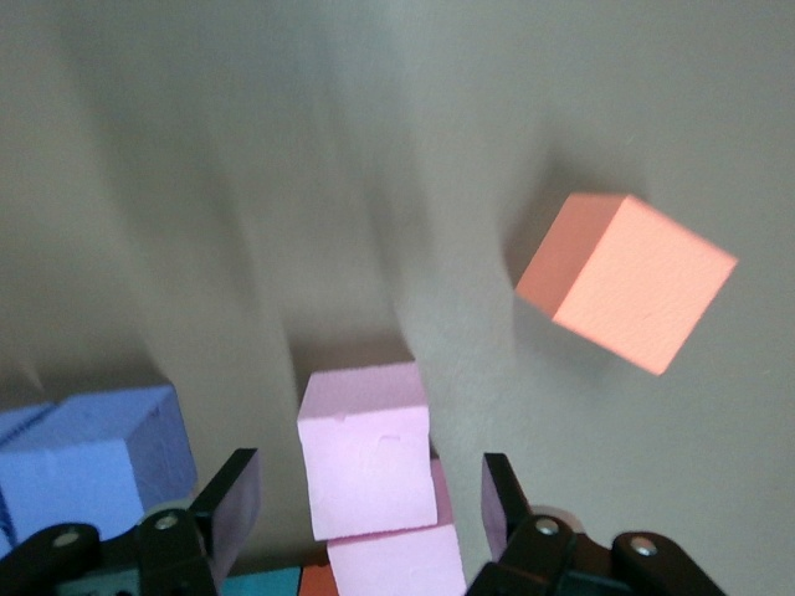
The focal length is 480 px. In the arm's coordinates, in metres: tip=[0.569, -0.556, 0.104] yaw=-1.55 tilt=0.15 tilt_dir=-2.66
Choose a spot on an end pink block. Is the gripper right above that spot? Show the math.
End pink block: at (365, 461)
Going straight down, the gripper lands at: (370, 428)
Gap right in the image ~ -0.002 m
Gap up in the image ~ -0.015 m
Image right, in the arm's axes = (cos(yaw), sin(yaw)) = (cos(-1.55), sin(-1.55)) = (0.021, -1.000)
Image up, in the arm's axes = (-sin(yaw), cos(yaw)) = (1.000, 0.021)
Move = gap right * image right + gap up * image up = -0.002 * (0.021, -1.000) + (-0.015) * (1.000, 0.021) = (-0.015, 0.002) m
Target = tip + move = (0.569, -0.556) + (-0.015, 0.002) = (0.554, -0.554) m
Distance to move = sqrt((-0.015)**2 + 0.002**2) = 0.015 m
Lined up (within 0.02 m)? 0.015 < 0.02, so yes
